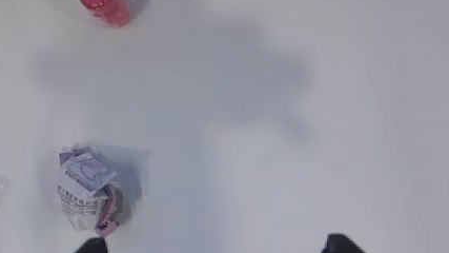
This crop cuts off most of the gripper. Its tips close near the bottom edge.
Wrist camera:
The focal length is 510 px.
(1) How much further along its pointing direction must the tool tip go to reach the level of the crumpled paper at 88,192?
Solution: 6.4 inches
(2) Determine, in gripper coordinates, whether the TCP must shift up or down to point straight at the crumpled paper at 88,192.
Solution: down
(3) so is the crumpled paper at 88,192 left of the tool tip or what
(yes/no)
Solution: yes
